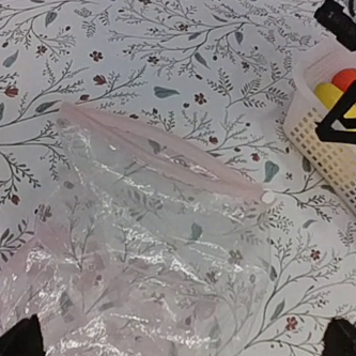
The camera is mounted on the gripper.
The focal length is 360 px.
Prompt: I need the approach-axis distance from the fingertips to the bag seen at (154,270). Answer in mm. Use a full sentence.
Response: In the gripper's forward direction, the gap from the tips to the bag seen at (154,270) measures 194mm.

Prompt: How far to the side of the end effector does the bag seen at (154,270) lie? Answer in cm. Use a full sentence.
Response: The lateral shift required before the jaws line up with the bag seen at (154,270) is 2.7cm to the left.

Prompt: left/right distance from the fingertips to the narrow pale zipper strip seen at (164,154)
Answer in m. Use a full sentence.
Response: The arm's lateral step to align the jaws with the narrow pale zipper strip seen at (164,154) is 0.020m to the left.

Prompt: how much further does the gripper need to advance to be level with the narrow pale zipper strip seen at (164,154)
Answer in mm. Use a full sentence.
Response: The fingertips would come level with the narrow pale zipper strip seen at (164,154) after a forward move of 300mm.

